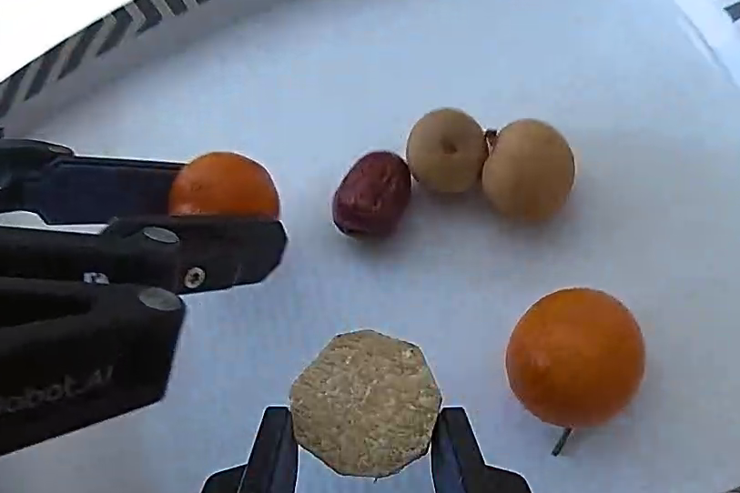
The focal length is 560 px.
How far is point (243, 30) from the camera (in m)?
0.21
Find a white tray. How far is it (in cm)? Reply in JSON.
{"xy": [736, 210], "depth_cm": 14.1}
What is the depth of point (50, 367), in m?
0.07
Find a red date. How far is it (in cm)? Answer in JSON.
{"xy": [372, 198], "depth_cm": 15.7}
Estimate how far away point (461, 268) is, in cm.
16.0
